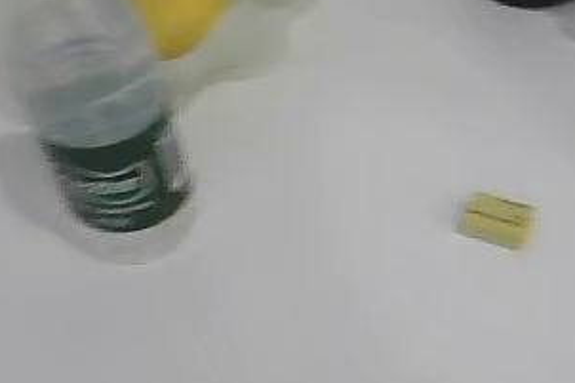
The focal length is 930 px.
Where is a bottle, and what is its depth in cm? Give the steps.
Pixel: (79, 60)
Edges: (16, 99), (155, 53)
Apparent size = √((155 - 16)² + (99 - 53)²) = 146 px
Actual size ≈ 5.9 cm
Depth = focal length · actual size / apparent size = 930 · 5.9 / 146 = 37.6 cm
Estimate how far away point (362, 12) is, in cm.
57.2
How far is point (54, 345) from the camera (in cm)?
42.7
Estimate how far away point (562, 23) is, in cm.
56.1
